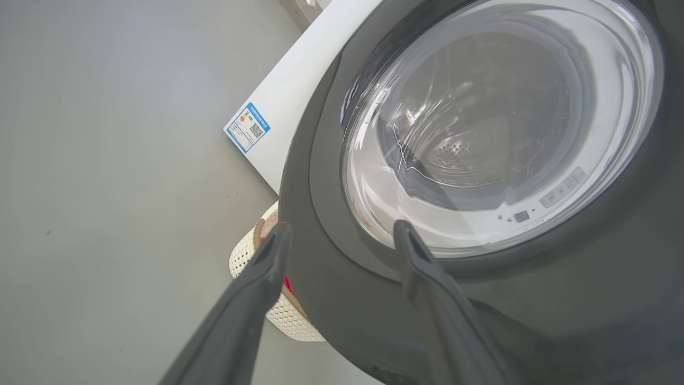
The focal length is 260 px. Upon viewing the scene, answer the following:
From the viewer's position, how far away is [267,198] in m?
0.699

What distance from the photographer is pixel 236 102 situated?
0.745 meters

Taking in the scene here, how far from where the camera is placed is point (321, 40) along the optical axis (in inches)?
17.43
